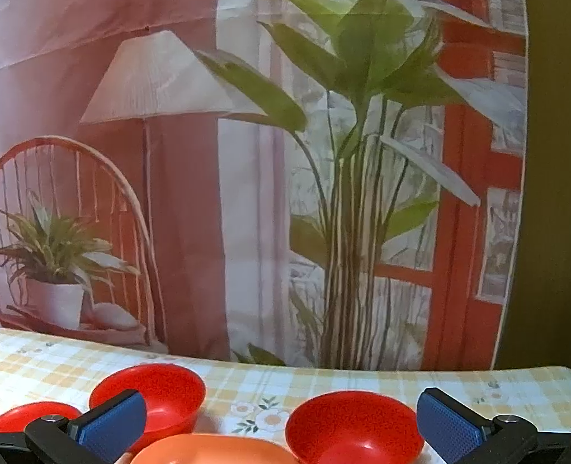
Quick check: how far is the bowl at (354,443) from the point at (116,449)? Reply in plain English.
Answer: The point at (116,449) lies at a distance from the bowl at (354,443) of about 38.0 cm.
The point at (533,358) and the bowl at (354,443): which one is nearer to the camera? Reply in plain English.
Answer: Of the point at (533,358) and the bowl at (354,443), the one in front from the camera's view is the bowl at (354,443).
Estimate the real-world distance between the point at (563,18) and the point at (429,102). Reply in plain English.
Answer: As the crow flies, the point at (563,18) to the point at (429,102) is 29.7 cm.
Distance from the point at (533,358) to the point at (454,138)? Reply in plain English.
Answer: The straight-line distance between the point at (454,138) and the point at (533,358) is 40.3 cm.
What's the spatial distance between the point at (388,71) and the point at (399,236)? Reply in plain English.
Answer: The straight-line distance between the point at (388,71) and the point at (399,236) is 24.2 cm.
Of the point at (563,18) and the point at (116,449), which has the smaller depth? Reply in plain English.
Answer: Between the point at (563,18) and the point at (116,449), the one more in the foreground is the point at (116,449).
Estimate depth: the point at (429,102). Reply in plain English.
Answer: Along the camera's viewing axis, the point at (429,102) is 55.1 cm out.
